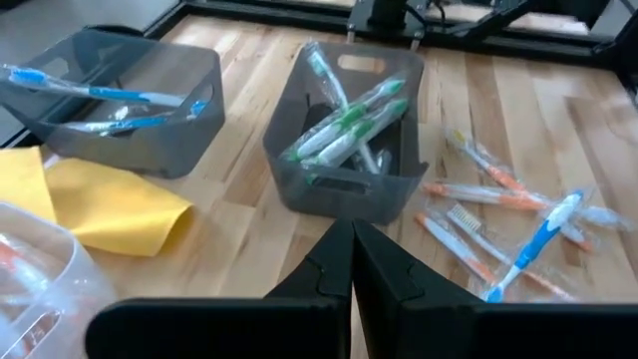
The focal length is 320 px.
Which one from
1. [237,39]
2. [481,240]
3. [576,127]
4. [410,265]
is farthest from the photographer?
[237,39]

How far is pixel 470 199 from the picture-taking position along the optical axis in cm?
33.7

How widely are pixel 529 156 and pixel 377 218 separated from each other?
21.8 cm

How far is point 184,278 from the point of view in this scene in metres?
0.280

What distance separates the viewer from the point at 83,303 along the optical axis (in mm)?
238

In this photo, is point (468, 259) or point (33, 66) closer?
point (468, 259)

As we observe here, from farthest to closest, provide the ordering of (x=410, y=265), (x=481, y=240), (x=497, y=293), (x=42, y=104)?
(x=42, y=104)
(x=481, y=240)
(x=497, y=293)
(x=410, y=265)

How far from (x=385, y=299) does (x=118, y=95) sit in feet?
1.338

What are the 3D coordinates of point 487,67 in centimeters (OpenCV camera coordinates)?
(26.2, -18.0, 50.3)

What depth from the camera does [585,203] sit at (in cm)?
33.6

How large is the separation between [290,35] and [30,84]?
0.366 m

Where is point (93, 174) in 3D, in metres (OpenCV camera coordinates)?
(-0.247, -0.009, 0.347)

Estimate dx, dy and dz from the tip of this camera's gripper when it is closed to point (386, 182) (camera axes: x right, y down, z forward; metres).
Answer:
(0.042, -0.018, 0.149)

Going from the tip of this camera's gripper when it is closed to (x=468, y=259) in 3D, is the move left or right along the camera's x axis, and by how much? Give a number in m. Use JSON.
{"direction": "right", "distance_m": 0.123}

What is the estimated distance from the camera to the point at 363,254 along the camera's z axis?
0.269ft

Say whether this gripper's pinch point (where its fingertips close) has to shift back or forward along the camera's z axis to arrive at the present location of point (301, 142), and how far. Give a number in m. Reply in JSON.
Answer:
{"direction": "forward", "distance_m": 0.189}

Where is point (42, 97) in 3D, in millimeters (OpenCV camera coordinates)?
(-291, -88, 333)

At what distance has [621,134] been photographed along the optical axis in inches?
16.10

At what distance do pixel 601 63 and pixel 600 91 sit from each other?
65mm

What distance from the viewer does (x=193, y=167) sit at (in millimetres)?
360

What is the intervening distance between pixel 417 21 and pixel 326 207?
15.85 inches

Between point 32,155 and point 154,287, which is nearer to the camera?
point 154,287

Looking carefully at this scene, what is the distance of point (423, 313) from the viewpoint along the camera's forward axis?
0.163ft

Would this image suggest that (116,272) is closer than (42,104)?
Yes

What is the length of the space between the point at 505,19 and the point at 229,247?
0.506 m

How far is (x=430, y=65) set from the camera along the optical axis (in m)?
0.504

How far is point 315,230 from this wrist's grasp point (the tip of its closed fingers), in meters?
0.206
